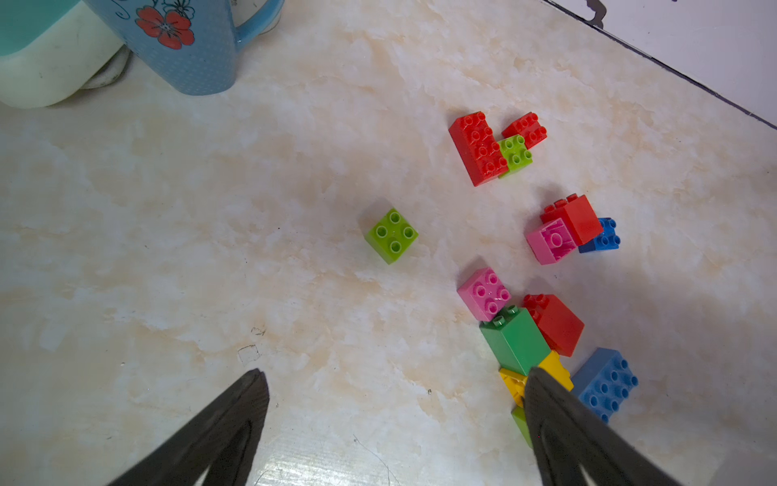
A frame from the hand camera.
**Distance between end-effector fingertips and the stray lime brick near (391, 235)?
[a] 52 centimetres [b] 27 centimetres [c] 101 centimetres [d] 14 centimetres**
d

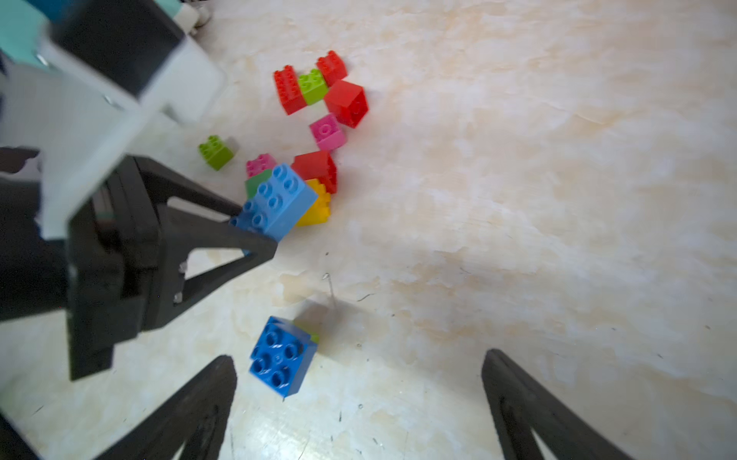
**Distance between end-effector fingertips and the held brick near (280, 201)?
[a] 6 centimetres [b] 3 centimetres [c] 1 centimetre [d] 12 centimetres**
d

